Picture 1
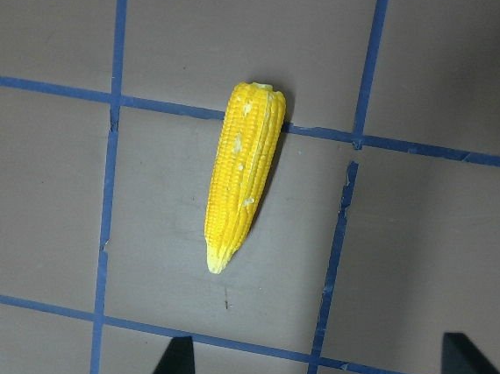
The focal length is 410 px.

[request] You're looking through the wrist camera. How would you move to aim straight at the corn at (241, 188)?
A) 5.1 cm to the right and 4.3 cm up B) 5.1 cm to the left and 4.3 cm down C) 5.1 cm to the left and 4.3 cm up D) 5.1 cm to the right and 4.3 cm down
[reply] C)
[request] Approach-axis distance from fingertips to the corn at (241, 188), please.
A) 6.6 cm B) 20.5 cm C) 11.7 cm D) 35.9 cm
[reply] B)
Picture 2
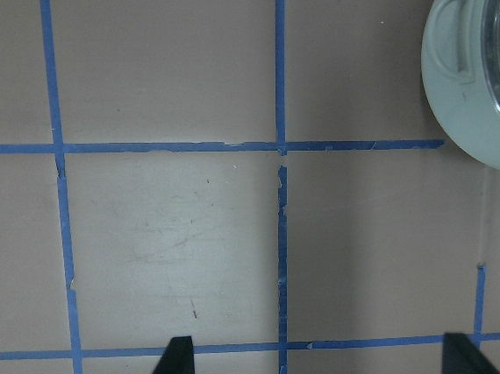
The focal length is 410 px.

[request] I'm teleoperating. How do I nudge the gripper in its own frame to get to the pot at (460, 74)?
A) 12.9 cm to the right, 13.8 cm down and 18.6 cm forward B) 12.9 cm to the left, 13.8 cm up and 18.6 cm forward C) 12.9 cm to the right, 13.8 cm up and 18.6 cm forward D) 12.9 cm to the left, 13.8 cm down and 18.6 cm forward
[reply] C)
